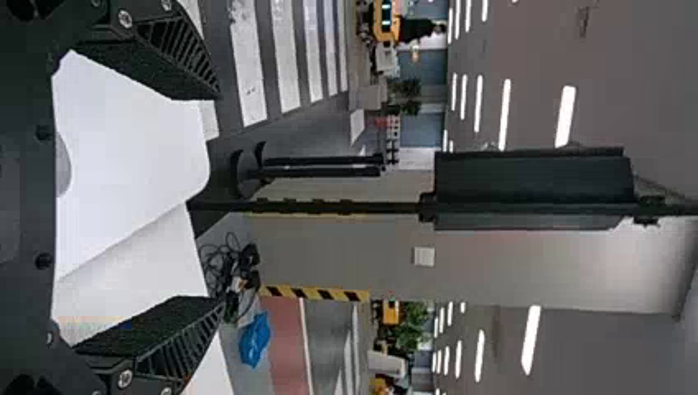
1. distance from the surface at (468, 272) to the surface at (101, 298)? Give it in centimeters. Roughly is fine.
About 211 cm
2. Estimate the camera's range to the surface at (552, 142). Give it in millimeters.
About 4004 mm
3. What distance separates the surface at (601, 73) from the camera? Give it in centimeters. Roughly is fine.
About 301 cm
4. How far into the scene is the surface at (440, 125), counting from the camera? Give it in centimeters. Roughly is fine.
About 1386 cm
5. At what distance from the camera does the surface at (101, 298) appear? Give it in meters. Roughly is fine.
About 0.41 m
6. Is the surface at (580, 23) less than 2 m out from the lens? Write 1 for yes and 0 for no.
0
